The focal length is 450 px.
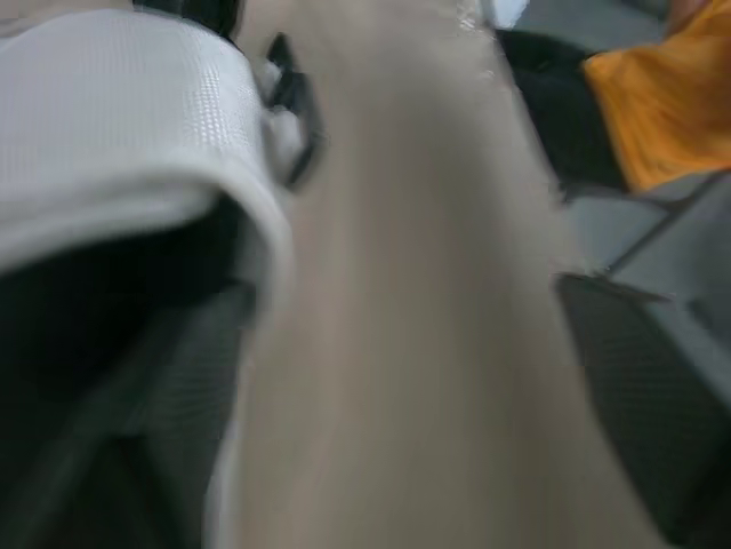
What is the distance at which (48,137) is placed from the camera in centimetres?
8.3

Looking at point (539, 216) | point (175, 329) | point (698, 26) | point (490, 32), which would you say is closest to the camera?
point (175, 329)

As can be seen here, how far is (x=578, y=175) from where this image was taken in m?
0.857

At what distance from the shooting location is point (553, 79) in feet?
2.958

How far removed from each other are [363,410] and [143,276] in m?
0.074

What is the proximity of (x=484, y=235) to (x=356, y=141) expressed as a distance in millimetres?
72

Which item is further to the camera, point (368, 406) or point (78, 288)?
point (368, 406)

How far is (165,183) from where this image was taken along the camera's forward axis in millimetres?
83

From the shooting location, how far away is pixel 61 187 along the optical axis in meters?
0.077

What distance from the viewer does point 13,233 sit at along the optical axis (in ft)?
0.250

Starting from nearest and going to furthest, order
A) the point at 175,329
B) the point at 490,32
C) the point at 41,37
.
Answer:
the point at 175,329 → the point at 41,37 → the point at 490,32

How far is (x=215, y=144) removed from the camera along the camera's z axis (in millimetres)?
89

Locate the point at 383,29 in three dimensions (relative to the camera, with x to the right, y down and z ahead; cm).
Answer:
(0.9, -15.0, 27.6)

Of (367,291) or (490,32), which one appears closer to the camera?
(367,291)

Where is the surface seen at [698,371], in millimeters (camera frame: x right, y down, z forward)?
(46, 14, 62)

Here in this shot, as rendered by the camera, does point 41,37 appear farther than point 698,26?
No

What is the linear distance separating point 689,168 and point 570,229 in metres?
0.837

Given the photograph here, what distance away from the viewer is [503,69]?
301mm

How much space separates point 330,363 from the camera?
0.464 ft

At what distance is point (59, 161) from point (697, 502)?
11.6 centimetres

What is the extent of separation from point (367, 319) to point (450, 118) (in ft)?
0.462

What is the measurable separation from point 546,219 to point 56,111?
20.0 centimetres

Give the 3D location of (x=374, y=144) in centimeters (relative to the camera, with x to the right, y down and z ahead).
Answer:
(0.3, -5.9, 20.9)
